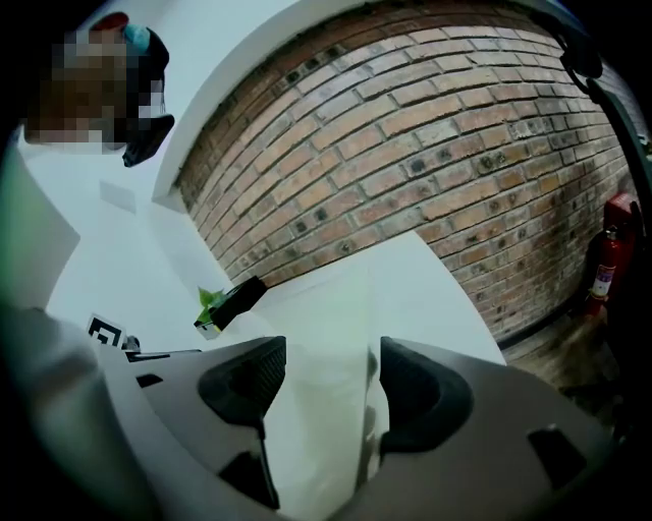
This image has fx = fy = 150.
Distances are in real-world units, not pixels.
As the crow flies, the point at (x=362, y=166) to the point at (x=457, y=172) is 259 mm.
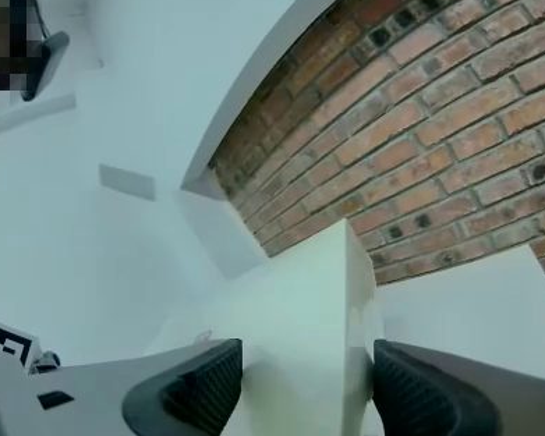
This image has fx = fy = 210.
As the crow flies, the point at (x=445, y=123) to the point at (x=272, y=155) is 487 mm.
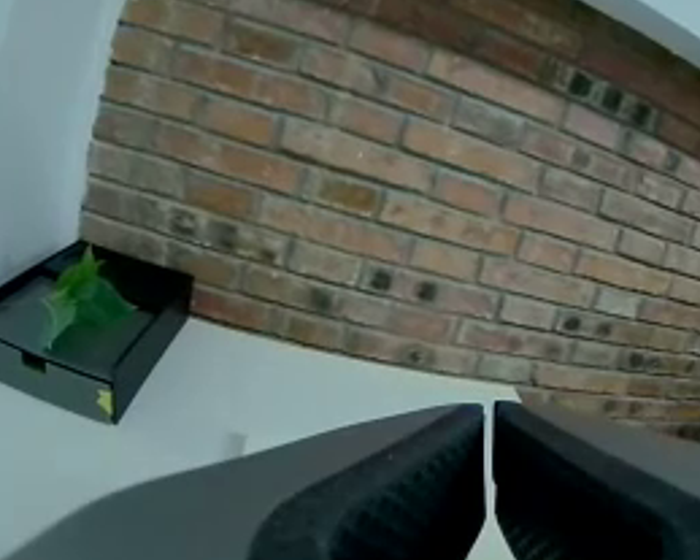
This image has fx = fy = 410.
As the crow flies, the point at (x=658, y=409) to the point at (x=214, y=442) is 932 mm.
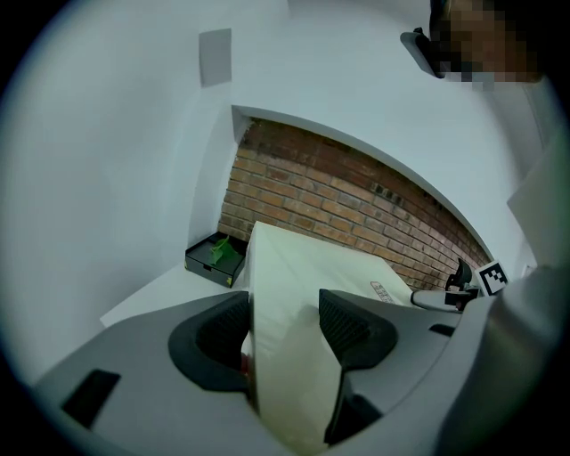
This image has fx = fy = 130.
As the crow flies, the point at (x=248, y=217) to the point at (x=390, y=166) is 811 mm.
